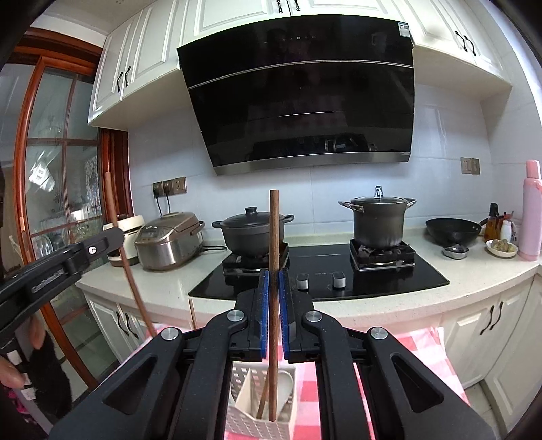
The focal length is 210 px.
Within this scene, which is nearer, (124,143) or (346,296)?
(346,296)

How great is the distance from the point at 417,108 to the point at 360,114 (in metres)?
0.451

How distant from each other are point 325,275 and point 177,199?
91.6 cm

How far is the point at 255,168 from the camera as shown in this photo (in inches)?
35.65

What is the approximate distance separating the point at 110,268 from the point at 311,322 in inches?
46.66

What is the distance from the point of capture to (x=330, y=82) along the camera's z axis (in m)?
0.613

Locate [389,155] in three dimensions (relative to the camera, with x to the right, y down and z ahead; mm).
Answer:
(507, -295, 773)

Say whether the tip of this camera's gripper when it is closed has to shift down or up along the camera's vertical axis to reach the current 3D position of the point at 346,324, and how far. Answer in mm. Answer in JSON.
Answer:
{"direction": "down", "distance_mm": 198}

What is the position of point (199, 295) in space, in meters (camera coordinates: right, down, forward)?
(-0.218, 0.217, 0.576)

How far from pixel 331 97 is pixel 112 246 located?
0.796 metres

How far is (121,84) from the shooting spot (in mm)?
650

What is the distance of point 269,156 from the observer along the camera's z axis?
2.815 ft

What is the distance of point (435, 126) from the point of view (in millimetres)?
761

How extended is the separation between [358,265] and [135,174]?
4.533 feet

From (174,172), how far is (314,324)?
121.2 cm

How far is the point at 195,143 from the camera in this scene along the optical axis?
40.41 inches

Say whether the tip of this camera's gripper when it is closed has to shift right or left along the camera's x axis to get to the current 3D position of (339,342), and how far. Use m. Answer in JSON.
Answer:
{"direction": "right", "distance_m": 0.023}

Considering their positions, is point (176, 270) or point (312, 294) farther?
point (176, 270)

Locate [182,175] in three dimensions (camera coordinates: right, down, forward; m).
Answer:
(-0.505, -0.272, 1.079)

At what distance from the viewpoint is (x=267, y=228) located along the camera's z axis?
0.672 metres

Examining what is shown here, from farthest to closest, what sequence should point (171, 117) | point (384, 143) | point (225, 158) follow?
point (171, 117)
point (225, 158)
point (384, 143)

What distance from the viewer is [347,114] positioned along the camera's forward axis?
27.17 inches

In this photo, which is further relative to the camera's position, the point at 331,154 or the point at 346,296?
the point at 331,154

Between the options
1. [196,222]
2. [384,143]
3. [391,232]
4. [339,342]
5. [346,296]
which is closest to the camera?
[339,342]

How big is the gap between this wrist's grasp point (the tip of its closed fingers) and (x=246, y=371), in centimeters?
23.6

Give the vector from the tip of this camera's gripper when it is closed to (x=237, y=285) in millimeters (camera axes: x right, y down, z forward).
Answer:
(-109, 157, 501)

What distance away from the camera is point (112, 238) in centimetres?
13.8
